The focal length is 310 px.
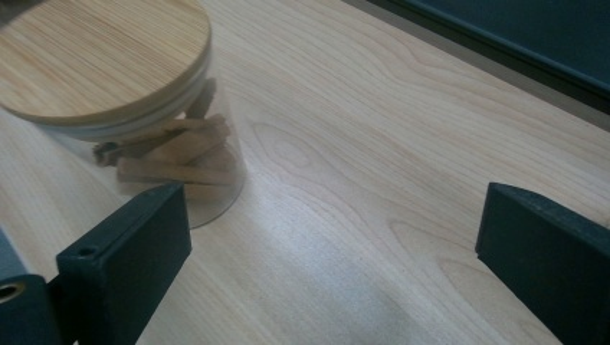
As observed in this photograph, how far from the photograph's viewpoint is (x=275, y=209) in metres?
0.145

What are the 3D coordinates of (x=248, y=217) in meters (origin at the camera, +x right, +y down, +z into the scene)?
(-0.026, 0.021, 0.142)

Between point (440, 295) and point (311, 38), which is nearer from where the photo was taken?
point (440, 295)

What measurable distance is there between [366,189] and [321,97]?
6.6 cm

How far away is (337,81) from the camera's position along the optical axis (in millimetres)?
193

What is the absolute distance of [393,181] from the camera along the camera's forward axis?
15.1 cm

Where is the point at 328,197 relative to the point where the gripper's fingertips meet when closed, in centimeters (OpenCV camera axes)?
(0.2, 0.5, 3.5)

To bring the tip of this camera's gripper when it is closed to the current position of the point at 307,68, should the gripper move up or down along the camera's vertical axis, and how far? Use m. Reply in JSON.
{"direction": "up", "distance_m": 0.073}

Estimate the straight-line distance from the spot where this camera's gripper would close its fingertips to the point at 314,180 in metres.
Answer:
0.040

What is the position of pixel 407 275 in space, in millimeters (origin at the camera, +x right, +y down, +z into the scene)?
(42, 42, 128)

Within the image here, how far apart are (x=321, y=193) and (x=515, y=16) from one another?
0.184 metres

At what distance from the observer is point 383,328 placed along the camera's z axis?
118mm

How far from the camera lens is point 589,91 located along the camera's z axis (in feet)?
0.590

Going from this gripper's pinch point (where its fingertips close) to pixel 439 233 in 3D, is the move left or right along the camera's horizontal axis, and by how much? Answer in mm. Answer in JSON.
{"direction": "right", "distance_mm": 50}

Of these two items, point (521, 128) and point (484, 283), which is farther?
point (521, 128)

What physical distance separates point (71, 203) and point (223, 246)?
78 millimetres

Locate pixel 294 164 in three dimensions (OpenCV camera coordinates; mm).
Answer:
(-5, -4, 158)

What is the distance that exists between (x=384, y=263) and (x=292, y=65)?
135mm

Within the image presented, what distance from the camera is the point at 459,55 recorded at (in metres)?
0.205

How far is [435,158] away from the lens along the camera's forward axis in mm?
160

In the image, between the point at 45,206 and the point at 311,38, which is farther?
the point at 311,38

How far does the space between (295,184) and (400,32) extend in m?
0.146

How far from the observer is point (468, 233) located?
13.8cm

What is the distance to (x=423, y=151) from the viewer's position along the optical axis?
16.2cm
